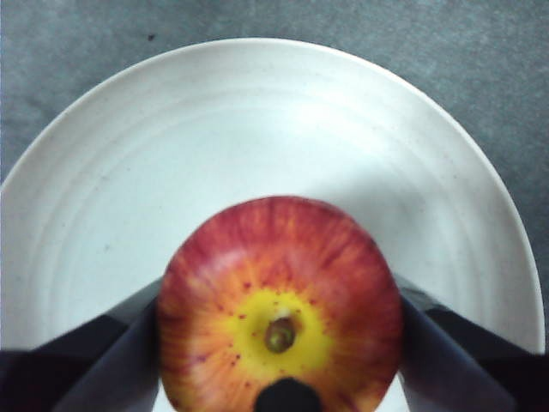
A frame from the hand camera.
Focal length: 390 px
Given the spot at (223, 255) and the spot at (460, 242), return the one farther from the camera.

spot at (460, 242)

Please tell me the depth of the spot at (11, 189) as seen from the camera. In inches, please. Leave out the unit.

6.5

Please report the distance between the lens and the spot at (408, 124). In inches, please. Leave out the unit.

5.8

